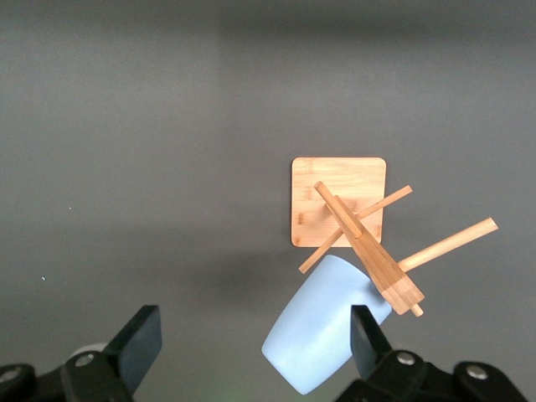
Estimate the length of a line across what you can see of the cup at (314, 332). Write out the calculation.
Actual span ≈ 10.8 cm
Edges: (279, 371), (366, 275)
Apparent span = √((366 - 279)² + (371 - 275)²) = 130 px
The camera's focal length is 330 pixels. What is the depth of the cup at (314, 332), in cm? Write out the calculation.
Depth = focal length × actual span / apparent span = 330 × 10.8 / 130 = 27.4 cm
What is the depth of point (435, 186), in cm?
57.0
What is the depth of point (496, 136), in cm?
55.1
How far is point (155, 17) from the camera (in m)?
0.53
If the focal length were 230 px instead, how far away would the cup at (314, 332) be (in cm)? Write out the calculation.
Depth = focal length × actual span / apparent span = 230 × 10.8 / 130 = 19.1 cm
